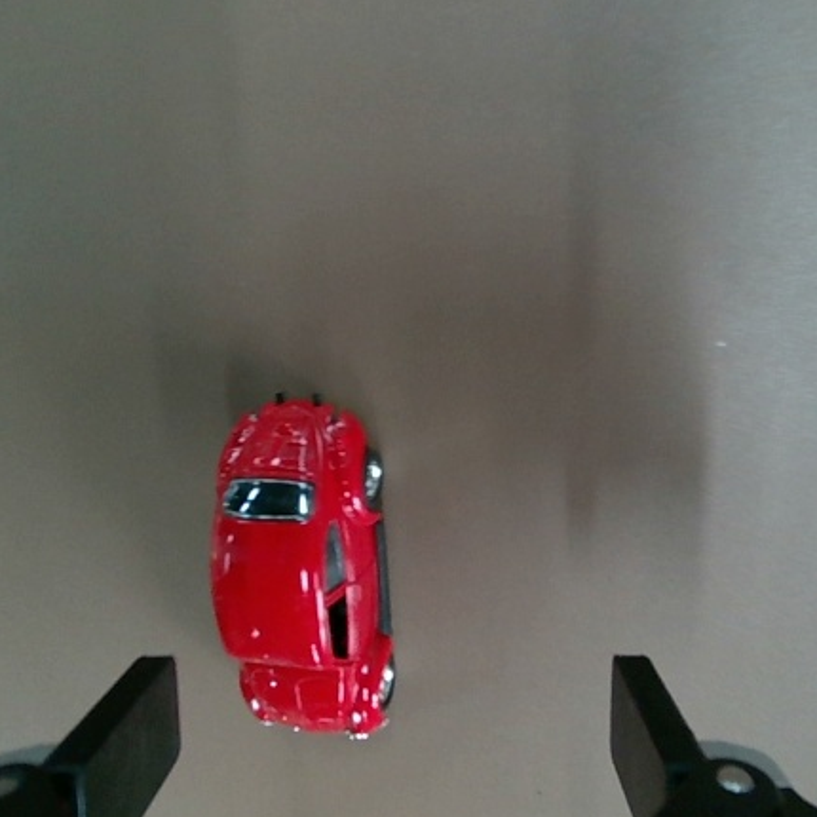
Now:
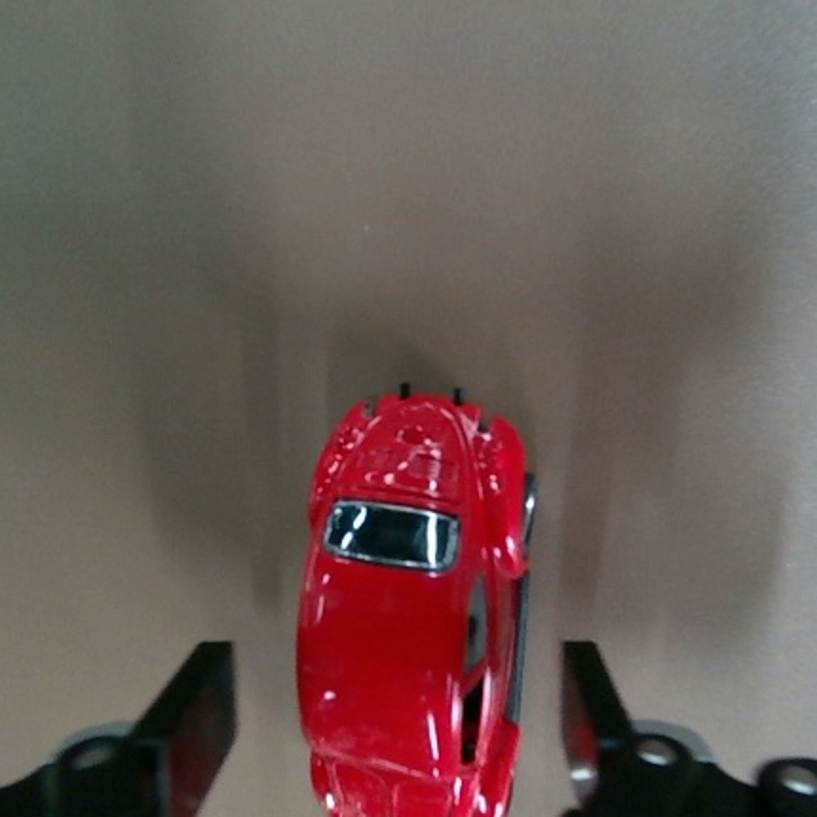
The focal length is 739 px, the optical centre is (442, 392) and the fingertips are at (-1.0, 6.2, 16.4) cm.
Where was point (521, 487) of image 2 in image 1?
[362, 459]
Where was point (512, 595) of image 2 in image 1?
[368, 536]
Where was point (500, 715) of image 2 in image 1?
[371, 621]
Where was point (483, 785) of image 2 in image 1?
[362, 671]
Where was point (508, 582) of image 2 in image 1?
[362, 527]
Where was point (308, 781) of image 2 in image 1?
[239, 690]
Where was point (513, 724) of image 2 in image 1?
[384, 634]
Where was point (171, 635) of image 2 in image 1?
[134, 593]
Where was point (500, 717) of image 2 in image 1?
[371, 623]
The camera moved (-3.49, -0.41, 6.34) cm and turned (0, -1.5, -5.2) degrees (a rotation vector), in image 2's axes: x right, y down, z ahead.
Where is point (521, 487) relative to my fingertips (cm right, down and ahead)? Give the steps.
Same point in image 1: (362, 459)
Lens distortion: small
With the camera's turn undone = (362, 459) rotated by (0, 1.5, 5.2) degrees = (376, 452)
Shift in x = 376 - 521 = -145 px
Pixels from centre = 376 - 442 = -66 px
Depth = (focal length × move right - pixels from centre × move ahead) / shift = (739 × (-3.49) - (-66) × 6.34) / (-145) = (-2579.11 - (-418.44)) / (-145) = -2160.67 / (-145) = 14.9 cm
Right of the camera = (x - centre x) × depth / focal length = (521 - 442) × 14.9 / 739 = 1.6 cm
Down from the camera = (y - centre y) × depth / focal length = (487 - 392) × 14.9 / 739 = 1.9 cm
Offset = (right, down, depth) - fingertips = (1.6, 1.9, 14.9) - (-1.0, 6.2, 16.4) = (2.6, -4.3, -1.5) cm
Between the fingers? no
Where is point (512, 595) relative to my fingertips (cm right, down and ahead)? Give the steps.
Same point in image 1: (368, 536)
Lens distortion: small
With the camera's turn undone = (368, 536) rotated by (0, 1.5, 5.2) degrees = (375, 529)
Shift in x = 375 - 512 = -137 px
Pixels from centre = 375 - 442 = -67 px
Depth = (focal length × move right - pixels from centre × move ahead) / shift = (739 × (-3.49) - (-67) × 6.34) / (-137) = (-2579.11 - (-424.78)) / (-137) = -2154.33 / (-137) = 15.7 cm
Right of the camera = (x - centre x) × depth / focal length = (512 - 442) × 15.7 / 739 = 1.5 cm
Down from the camera = (y - centre y) × depth / focal length = (595 - 392) × 15.7 / 739 = 4.3 cm
Offset = (right, down, depth) - fingertips = (1.5, 4.3, 15.7) - (-1.0, 6.2, 16.4) = (2.5, -1.9, -0.7) cm
Between the fingers? no
